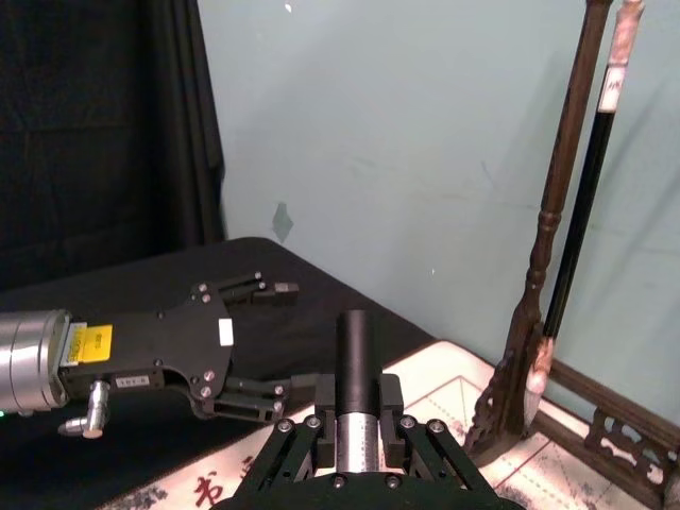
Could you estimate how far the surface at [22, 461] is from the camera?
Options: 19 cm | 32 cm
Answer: 32 cm
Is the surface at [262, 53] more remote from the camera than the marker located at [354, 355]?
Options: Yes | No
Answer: Yes
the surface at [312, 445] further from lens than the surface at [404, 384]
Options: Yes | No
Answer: No
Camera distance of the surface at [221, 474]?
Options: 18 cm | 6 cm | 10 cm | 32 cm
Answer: 32 cm
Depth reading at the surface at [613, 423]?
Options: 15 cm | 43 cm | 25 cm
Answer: 25 cm
